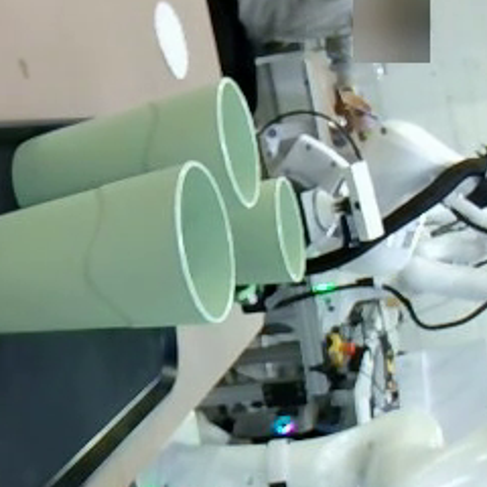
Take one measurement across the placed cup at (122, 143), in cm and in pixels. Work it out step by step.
Actual size ~ 16.1 cm
Edges: (25, 143), (254, 143)
Apparent size = 254 - 25 = 229 px
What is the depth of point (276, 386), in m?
2.671
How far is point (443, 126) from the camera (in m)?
4.932
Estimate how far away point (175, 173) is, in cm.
36.2
